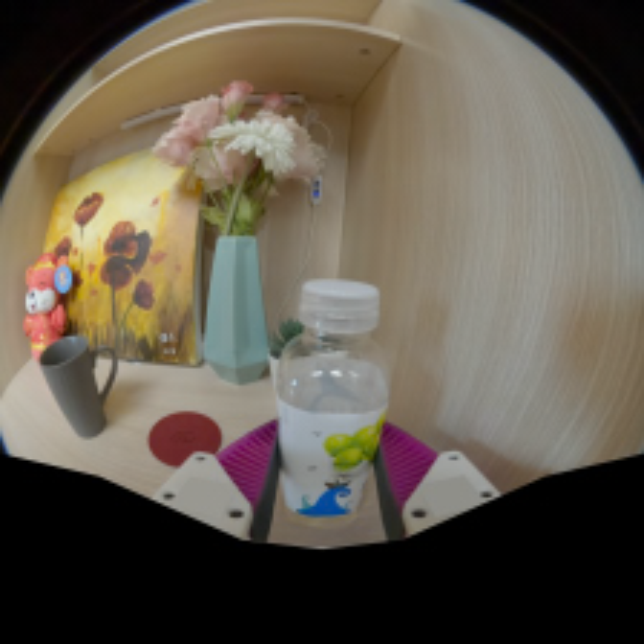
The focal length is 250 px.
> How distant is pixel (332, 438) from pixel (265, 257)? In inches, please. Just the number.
14.9
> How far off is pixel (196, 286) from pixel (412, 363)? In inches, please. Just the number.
12.6
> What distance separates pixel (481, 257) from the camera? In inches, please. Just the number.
4.7
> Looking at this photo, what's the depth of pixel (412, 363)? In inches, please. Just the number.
7.8
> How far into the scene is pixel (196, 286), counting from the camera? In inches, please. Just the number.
13.8
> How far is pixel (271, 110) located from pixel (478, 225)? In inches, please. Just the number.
12.6
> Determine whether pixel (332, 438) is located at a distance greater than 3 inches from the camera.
yep
